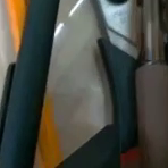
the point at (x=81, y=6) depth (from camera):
5 in
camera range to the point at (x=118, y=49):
5 in
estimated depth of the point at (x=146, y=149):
4 in
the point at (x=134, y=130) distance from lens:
5 in
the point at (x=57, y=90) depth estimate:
5 in
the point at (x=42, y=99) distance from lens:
4 in
